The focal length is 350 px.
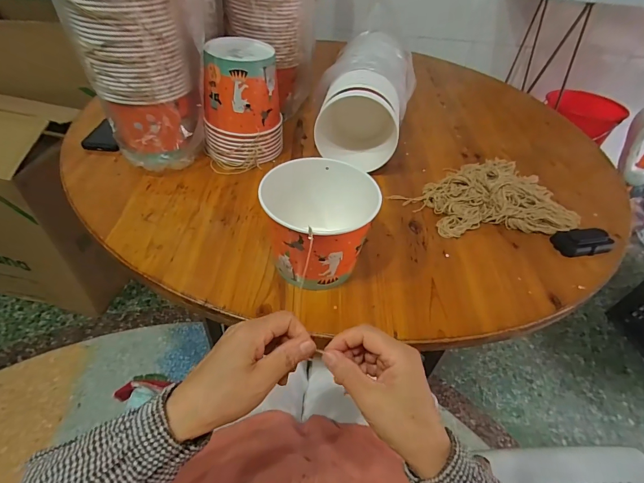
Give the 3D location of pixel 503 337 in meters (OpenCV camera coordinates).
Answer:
(0.259, 0.136, 0.496)

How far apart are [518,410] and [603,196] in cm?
78.9

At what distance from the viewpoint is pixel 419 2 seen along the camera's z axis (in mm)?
1540

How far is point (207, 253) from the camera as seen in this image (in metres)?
0.556

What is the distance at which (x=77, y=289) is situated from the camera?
1.213 m

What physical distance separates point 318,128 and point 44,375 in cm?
117.1

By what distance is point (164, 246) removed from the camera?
56.1 centimetres

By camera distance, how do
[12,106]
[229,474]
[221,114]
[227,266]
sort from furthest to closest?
[12,106]
[221,114]
[227,266]
[229,474]

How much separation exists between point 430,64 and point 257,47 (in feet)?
2.624

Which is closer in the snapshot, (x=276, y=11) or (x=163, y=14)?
(x=163, y=14)

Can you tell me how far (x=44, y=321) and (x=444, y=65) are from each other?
1.725 m

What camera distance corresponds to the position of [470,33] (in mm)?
1554

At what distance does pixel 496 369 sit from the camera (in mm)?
1278

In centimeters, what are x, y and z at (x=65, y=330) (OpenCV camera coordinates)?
(-91.6, 31.7, 124.1)

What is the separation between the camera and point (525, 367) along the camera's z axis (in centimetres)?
129.2

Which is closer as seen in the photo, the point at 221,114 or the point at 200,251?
the point at 200,251

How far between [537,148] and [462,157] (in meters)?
0.239

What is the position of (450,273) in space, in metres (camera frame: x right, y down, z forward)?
(0.209, 0.052, 0.567)

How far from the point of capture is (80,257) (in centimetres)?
116.6

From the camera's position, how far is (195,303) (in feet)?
1.608

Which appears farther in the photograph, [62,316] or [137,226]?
[62,316]

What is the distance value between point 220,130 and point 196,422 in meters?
0.586

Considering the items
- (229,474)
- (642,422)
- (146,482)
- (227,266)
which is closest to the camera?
(146,482)
